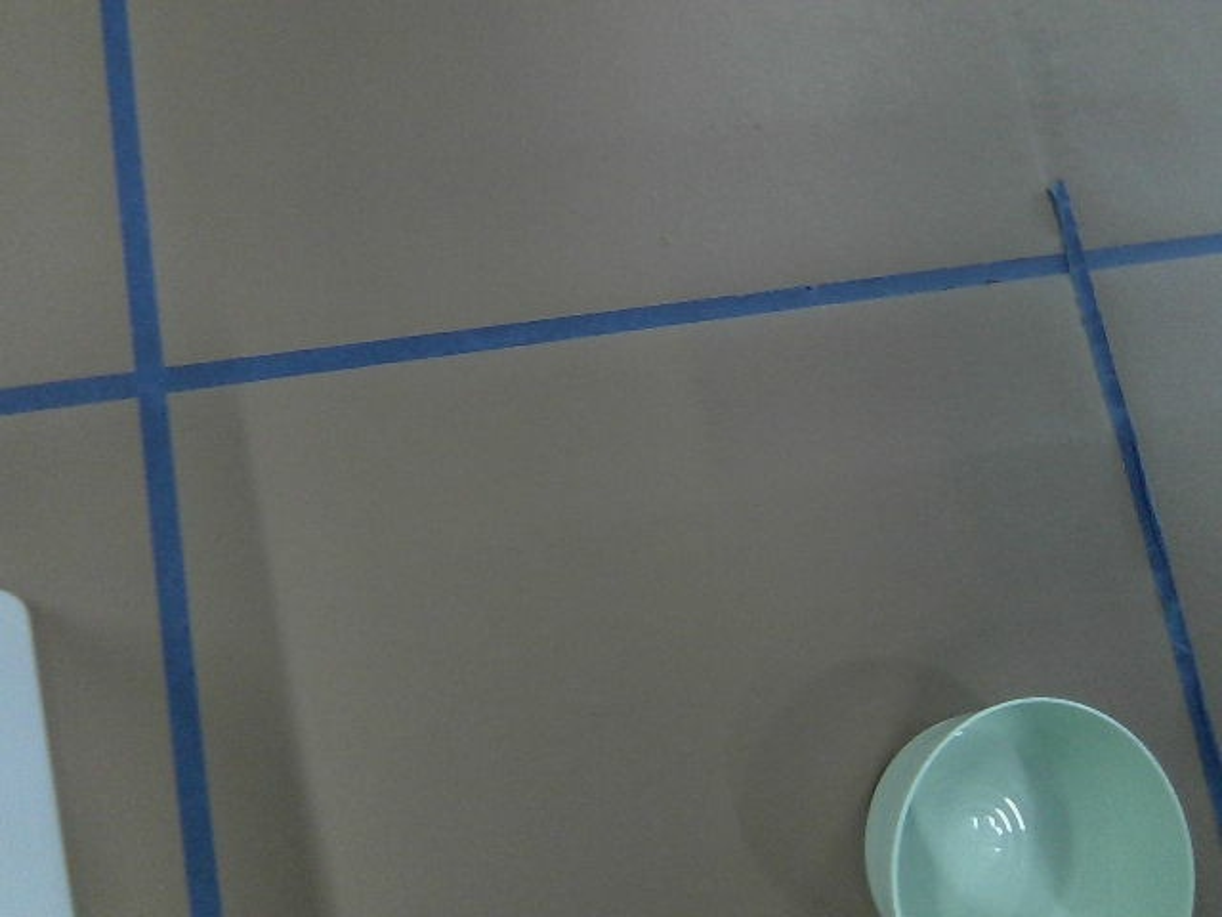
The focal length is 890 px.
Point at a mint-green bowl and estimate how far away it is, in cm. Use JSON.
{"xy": [1028, 807], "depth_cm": 35.4}
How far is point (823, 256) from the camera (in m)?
0.385
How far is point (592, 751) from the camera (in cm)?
33.1
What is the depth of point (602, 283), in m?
0.364
